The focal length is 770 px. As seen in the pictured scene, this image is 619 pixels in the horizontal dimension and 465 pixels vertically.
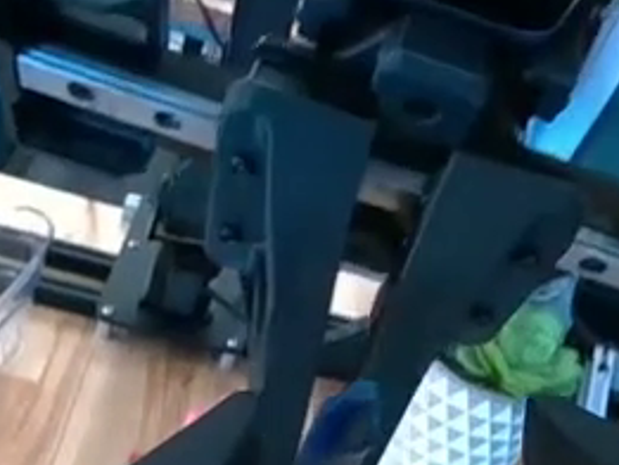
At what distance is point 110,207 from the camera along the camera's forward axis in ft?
2.73

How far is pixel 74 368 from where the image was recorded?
0.62m

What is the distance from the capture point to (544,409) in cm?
9.5

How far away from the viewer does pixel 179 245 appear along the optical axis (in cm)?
65.5

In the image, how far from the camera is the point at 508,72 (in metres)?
0.15

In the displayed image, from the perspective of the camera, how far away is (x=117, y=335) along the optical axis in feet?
2.18

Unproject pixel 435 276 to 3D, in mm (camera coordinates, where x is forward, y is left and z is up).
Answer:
(164, -27, -10)

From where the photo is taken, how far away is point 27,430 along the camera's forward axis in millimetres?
550

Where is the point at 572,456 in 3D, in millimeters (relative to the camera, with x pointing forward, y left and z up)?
(85, -30, -26)

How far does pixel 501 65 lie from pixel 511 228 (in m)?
0.03

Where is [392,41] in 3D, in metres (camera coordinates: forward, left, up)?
(0.148, -0.016, 0.036)

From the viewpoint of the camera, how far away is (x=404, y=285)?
167 mm

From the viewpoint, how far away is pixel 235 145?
16.3cm

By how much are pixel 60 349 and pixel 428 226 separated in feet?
1.75
